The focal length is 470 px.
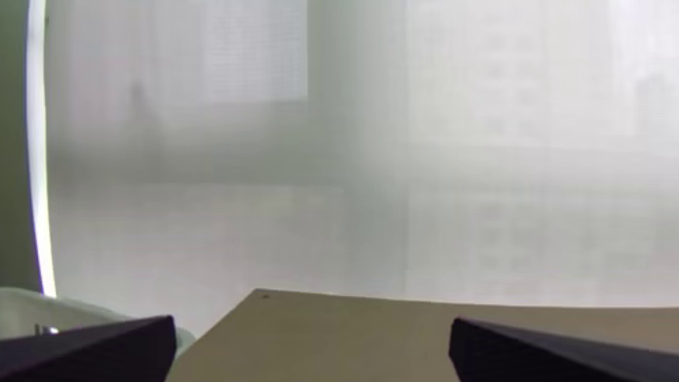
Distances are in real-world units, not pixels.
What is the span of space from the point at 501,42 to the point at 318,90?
0.241 metres

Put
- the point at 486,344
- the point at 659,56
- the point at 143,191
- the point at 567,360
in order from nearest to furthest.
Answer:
the point at 567,360
the point at 486,344
the point at 659,56
the point at 143,191

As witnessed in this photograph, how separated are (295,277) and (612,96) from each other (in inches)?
19.24

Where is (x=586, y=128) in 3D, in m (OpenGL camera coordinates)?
(0.315, 0.081, -0.538)

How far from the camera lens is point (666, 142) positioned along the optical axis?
516mm

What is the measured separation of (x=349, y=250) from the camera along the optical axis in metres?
0.611

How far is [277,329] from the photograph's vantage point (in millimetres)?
477

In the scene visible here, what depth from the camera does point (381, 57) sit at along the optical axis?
57.4cm

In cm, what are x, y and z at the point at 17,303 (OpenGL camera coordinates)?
(-46.6, -16.0, -55.2)

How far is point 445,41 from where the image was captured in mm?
557

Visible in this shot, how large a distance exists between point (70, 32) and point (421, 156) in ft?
1.921

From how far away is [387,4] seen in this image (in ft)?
1.847

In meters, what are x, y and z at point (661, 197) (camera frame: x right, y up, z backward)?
(0.435, -0.003, -0.525)

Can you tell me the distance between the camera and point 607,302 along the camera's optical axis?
0.553m

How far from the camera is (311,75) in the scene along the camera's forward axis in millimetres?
591

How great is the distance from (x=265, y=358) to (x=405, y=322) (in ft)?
0.538

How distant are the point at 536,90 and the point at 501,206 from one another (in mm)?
153

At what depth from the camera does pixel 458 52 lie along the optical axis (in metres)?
0.556

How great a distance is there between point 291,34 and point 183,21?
0.534 feet

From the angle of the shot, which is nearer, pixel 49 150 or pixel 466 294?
pixel 466 294

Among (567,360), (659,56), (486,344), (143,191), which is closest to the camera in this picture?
(567,360)

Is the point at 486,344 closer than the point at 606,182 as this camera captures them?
Yes

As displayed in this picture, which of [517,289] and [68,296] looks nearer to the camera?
[517,289]
